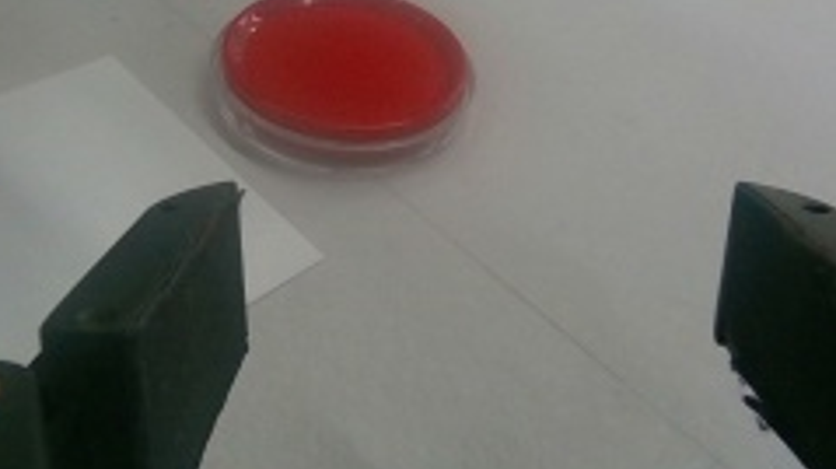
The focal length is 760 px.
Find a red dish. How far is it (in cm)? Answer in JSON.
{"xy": [344, 68], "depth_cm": 23.2}
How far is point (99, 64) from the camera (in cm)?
23.5
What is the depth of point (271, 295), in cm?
18.3
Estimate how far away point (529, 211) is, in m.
0.217
